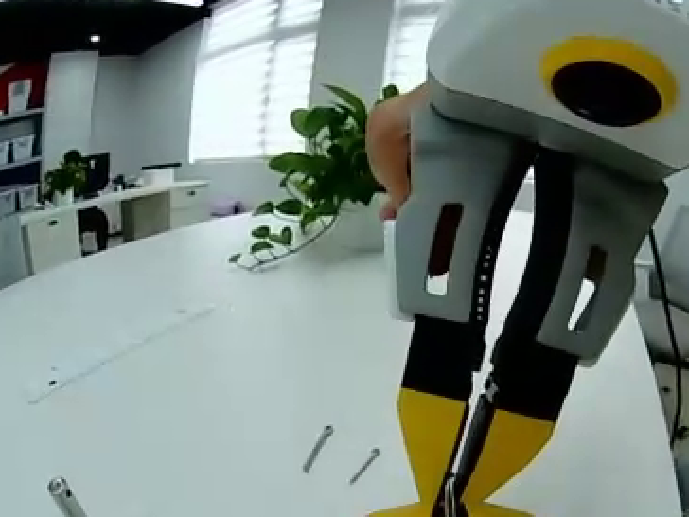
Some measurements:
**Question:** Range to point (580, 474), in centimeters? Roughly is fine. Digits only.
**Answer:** 23

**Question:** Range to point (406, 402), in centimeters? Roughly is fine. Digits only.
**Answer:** 11

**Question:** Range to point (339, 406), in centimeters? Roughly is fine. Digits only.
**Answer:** 33

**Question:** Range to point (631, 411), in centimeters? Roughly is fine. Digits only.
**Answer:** 29

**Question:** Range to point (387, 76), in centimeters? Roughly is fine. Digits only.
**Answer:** 257

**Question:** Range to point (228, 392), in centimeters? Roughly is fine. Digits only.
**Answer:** 35

